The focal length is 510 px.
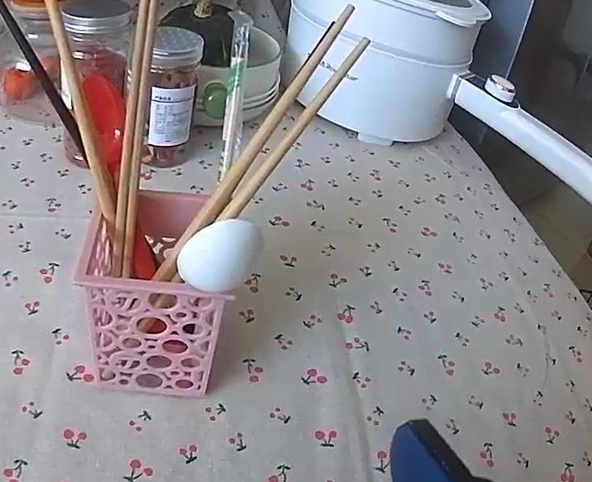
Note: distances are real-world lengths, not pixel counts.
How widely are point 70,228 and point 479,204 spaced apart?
0.42 metres

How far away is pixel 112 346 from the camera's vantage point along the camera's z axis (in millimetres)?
255

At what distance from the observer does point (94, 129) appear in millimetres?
235

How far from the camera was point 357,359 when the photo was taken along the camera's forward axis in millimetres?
349

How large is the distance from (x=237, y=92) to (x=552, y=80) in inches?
29.67

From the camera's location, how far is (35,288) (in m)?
0.32

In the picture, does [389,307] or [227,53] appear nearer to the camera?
[389,307]

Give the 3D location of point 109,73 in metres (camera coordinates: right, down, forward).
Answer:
(-0.145, -0.139, 0.377)

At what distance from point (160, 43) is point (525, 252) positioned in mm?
406

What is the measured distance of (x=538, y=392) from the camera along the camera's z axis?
0.36m

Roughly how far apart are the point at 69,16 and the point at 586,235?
50.82 inches

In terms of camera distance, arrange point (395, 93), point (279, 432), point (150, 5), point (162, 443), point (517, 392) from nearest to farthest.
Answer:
1. point (150, 5)
2. point (162, 443)
3. point (279, 432)
4. point (517, 392)
5. point (395, 93)

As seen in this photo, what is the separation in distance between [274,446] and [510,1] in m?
0.64

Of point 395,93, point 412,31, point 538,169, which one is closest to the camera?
point 412,31

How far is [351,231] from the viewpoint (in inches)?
17.82

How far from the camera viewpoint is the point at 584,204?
1305 mm

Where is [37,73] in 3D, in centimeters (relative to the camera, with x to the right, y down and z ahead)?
(-12.6, -8.8, 22.4)

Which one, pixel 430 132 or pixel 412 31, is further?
pixel 430 132

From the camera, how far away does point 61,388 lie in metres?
0.27

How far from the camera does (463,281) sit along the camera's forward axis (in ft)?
1.45

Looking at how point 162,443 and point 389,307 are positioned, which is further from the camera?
point 389,307

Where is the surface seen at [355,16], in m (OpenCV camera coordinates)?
(0.068, -0.223, 0.477)

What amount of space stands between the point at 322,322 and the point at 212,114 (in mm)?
211
